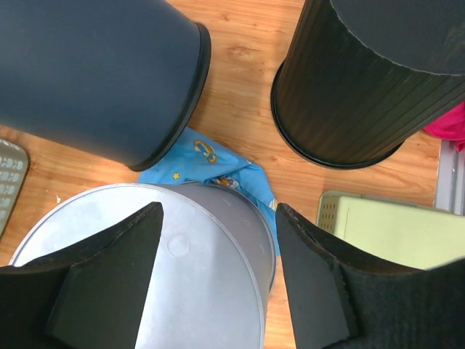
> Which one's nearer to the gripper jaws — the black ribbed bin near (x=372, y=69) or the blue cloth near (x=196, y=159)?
black ribbed bin
